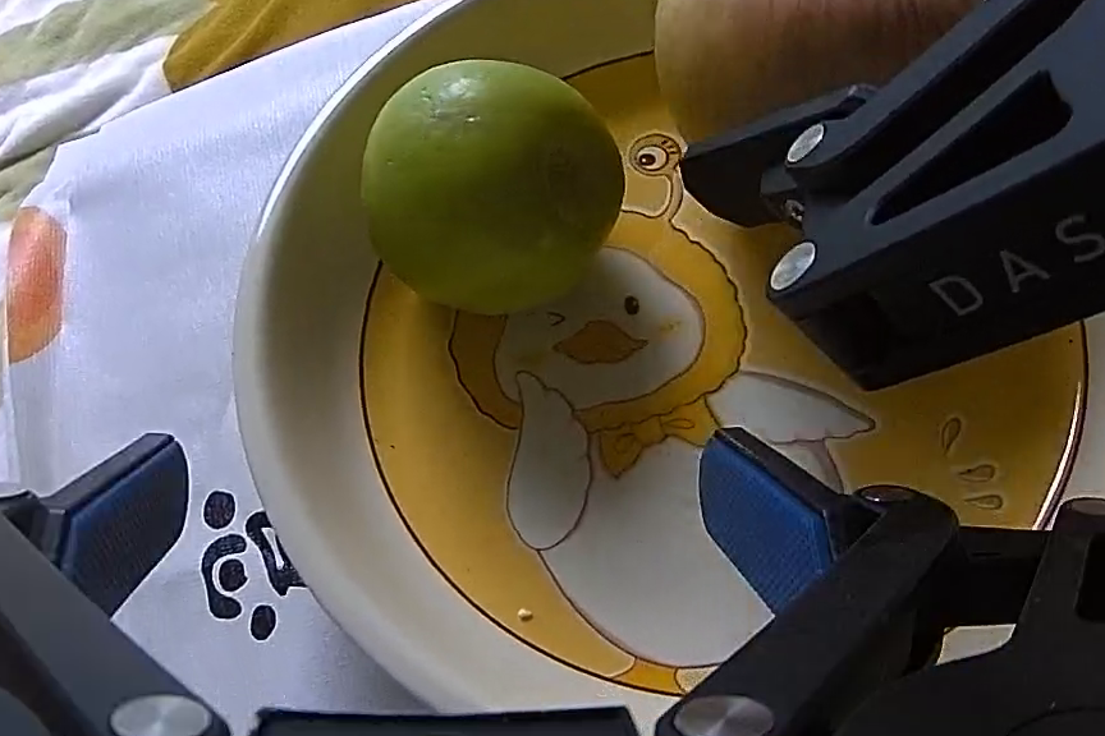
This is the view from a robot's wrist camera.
**Question:** If the green fruit at (491,178) and the wrinkled brown apple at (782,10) traded places, would the wrinkled brown apple end up to the left or right of the green fruit at (491,178)?
**Answer:** left

**Question:** Which horizontal direction in the camera image points from the wrinkled brown apple toward the green fruit at (491,178): left or right?
**Answer:** left

